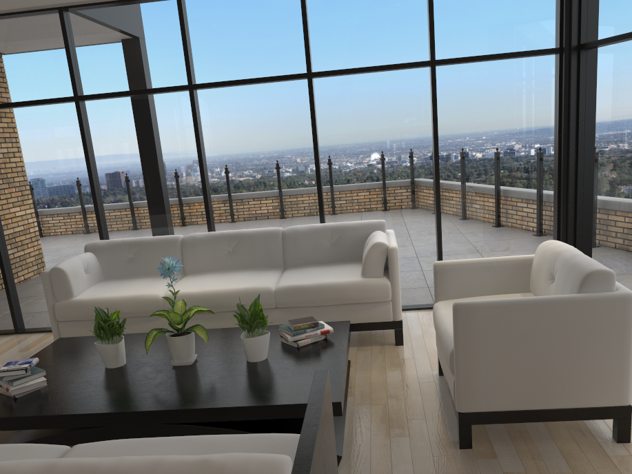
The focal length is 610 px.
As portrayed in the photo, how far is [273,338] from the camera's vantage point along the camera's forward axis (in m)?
3.77

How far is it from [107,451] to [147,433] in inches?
29.8

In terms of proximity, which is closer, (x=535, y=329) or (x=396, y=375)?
(x=535, y=329)

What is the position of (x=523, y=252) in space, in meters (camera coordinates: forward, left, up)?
(5.19, -1.77, -0.13)

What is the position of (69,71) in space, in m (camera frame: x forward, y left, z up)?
(5.22, 2.05, 1.36)

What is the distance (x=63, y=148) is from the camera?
5393mm

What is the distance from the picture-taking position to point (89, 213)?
18.0 ft

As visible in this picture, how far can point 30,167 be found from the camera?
5.45 metres

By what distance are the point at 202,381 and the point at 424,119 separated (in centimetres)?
297

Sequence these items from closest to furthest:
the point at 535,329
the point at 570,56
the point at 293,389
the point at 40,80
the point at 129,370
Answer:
the point at 535,329, the point at 293,389, the point at 129,370, the point at 570,56, the point at 40,80

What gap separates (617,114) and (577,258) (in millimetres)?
2008

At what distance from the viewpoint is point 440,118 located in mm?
5077

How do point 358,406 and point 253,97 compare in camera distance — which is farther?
point 253,97

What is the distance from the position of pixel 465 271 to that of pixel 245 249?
200 cm

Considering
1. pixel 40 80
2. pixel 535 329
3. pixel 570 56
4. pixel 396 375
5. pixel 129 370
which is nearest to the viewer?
pixel 535 329

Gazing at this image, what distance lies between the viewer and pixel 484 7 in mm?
4911

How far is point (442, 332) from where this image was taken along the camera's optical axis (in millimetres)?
3174

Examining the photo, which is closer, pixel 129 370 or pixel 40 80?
pixel 129 370

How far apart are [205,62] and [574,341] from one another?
3.72 meters

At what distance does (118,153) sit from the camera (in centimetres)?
536

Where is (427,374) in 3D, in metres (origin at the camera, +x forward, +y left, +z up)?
(3.87, -0.72, -0.89)

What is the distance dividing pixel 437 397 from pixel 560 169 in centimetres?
245

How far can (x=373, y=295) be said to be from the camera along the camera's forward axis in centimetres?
437
